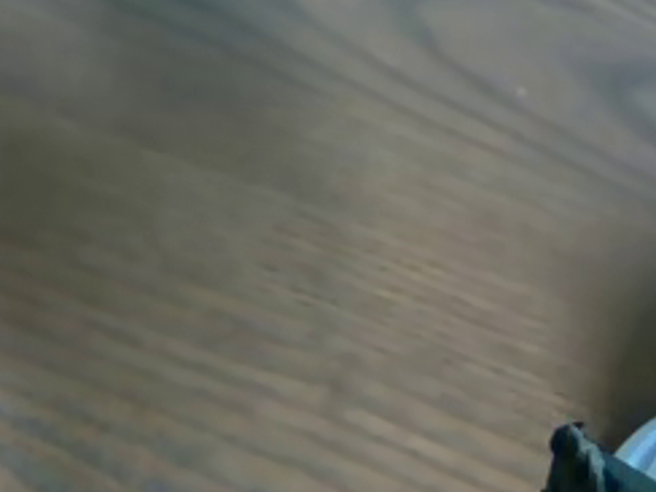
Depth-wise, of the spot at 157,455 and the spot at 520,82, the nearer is the spot at 157,455.
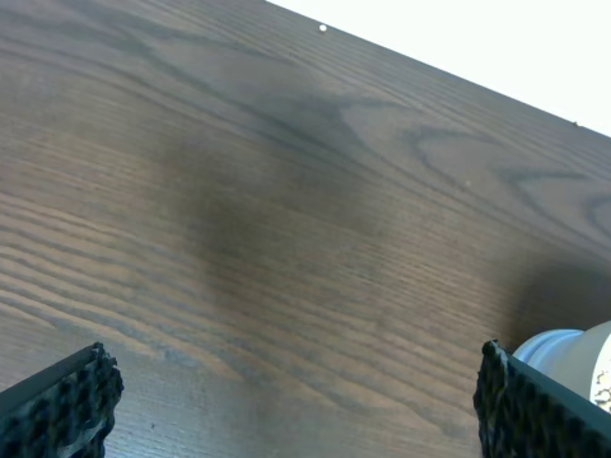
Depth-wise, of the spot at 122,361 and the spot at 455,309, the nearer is the spot at 122,361.
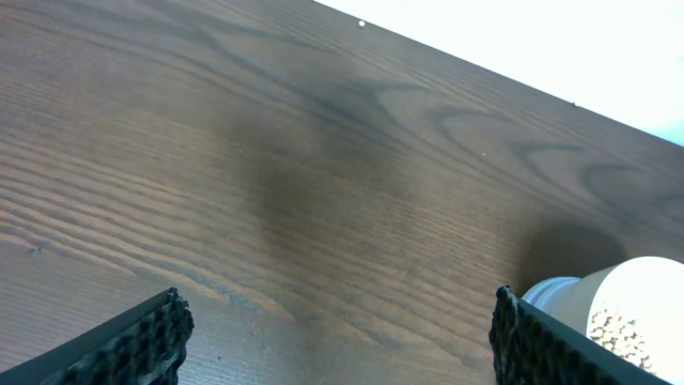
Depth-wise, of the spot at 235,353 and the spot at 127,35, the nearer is the spot at 235,353.
